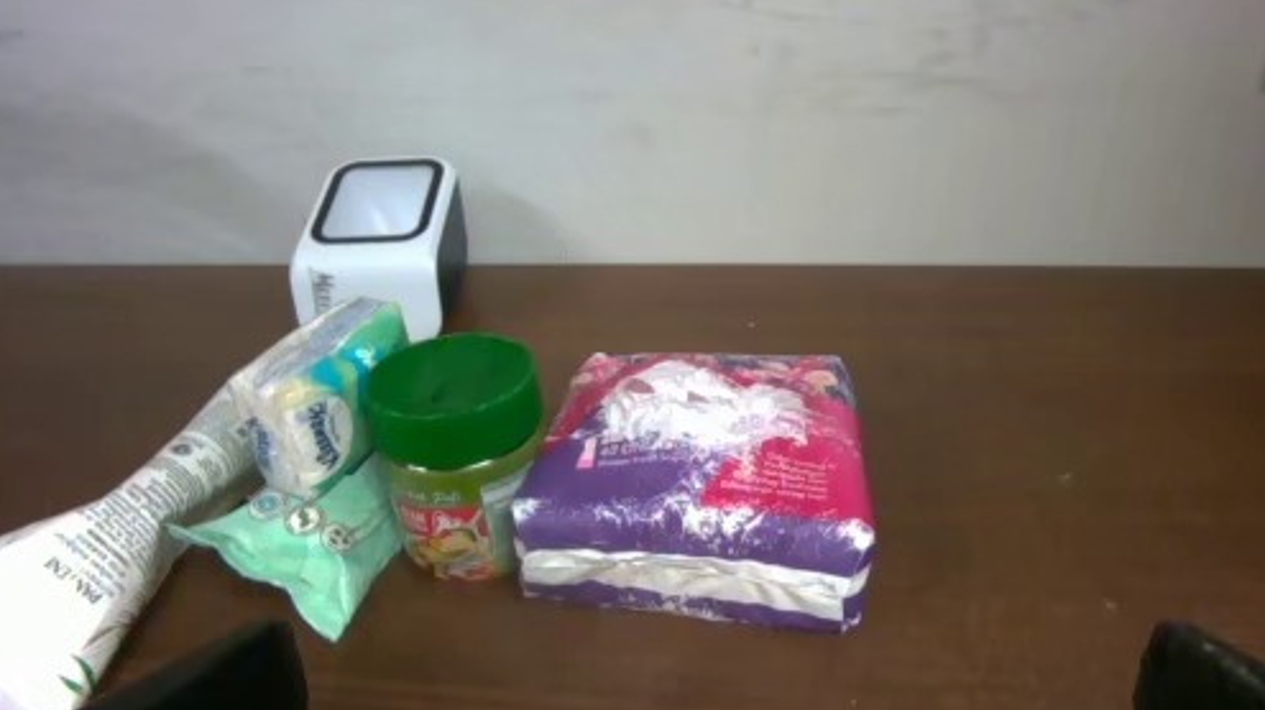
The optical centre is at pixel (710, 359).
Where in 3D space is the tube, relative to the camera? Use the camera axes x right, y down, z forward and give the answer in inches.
(-9.2, 3.3, 10.9)
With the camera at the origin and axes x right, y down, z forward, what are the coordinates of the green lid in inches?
(-3.8, 0.6, 12.2)
